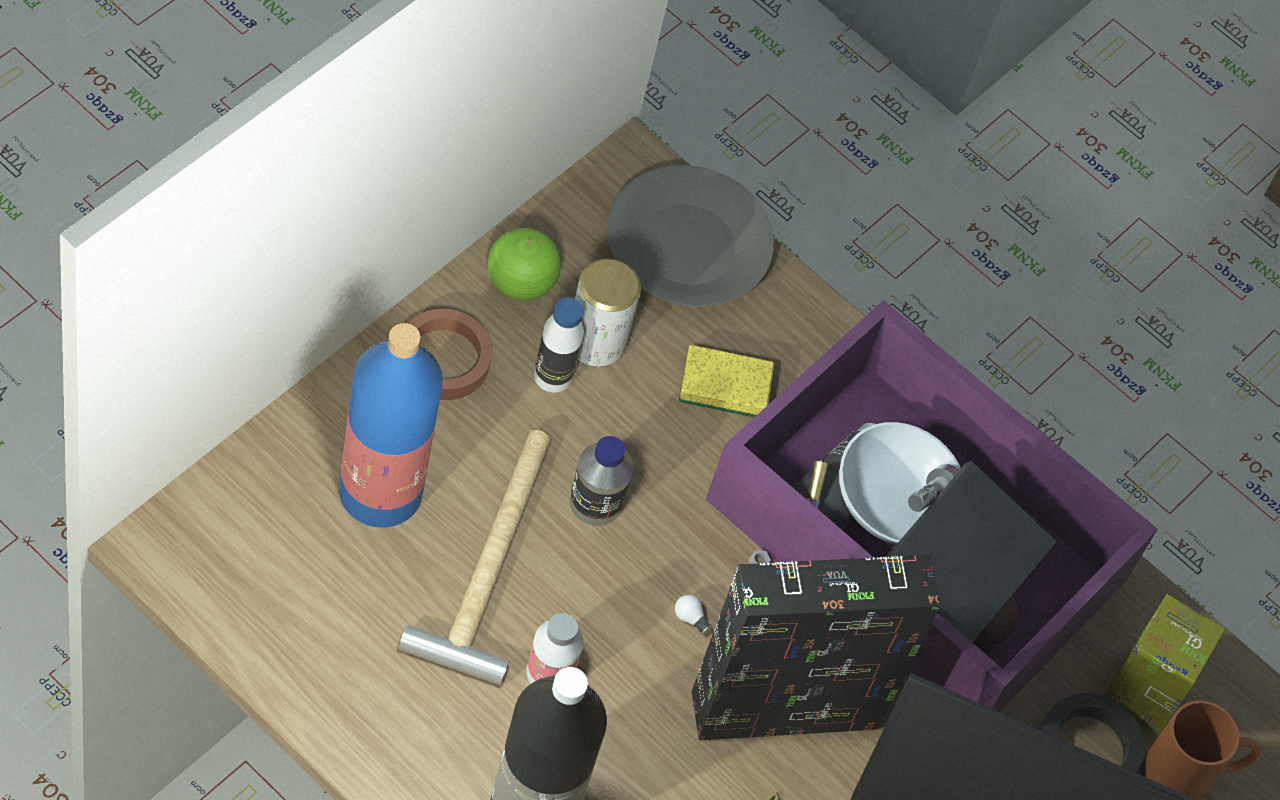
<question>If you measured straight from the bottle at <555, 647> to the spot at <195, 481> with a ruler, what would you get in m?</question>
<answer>0.4 meters</answer>
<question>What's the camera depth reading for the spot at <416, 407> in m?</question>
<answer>3.1 meters</answer>
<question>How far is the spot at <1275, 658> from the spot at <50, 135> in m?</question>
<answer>1.8 meters</answer>
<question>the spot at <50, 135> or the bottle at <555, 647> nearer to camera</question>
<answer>The bottle at <555, 647></answer>
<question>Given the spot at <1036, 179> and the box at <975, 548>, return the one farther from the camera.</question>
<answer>The spot at <1036, 179></answer>
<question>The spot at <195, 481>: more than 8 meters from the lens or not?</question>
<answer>No</answer>
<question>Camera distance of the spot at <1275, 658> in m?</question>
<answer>4.3 meters</answer>
